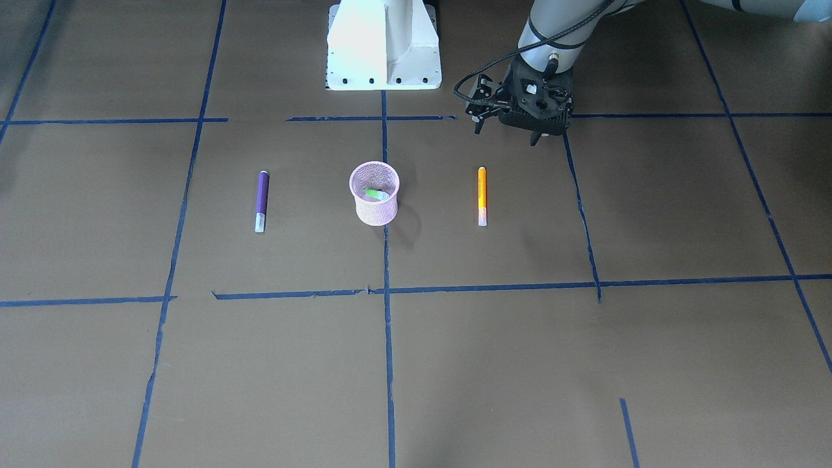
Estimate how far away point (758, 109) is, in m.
1.065
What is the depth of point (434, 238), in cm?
88.4
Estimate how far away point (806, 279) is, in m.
0.884
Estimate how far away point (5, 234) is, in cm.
84.3
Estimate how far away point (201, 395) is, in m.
0.749
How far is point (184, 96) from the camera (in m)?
0.997
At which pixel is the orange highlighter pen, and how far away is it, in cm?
(481, 174), 93.6 cm
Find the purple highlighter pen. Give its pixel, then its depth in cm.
(262, 197), 89.2 cm
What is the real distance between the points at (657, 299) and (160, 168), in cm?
101.7
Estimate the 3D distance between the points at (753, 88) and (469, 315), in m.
0.907
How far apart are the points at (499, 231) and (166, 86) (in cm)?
80.2
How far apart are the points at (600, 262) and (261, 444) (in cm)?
69.1
